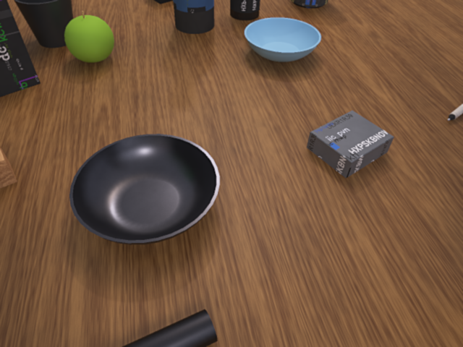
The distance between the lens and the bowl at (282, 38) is 668 mm.
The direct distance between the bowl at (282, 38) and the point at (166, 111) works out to 284 mm.
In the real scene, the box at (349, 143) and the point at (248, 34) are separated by 302 mm, point to point.
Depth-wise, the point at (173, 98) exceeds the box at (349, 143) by 103 mm.
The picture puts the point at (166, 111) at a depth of 521 mm.
